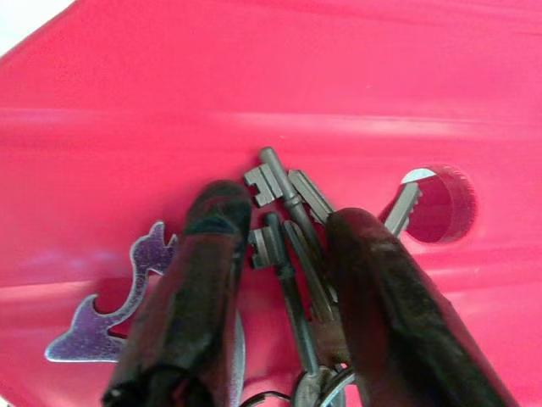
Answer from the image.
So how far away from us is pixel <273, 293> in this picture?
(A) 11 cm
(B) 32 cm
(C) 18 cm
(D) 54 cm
A

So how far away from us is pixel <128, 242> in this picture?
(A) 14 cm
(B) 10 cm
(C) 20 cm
B

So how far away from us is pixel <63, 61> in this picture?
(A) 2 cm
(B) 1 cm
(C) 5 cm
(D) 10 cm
D

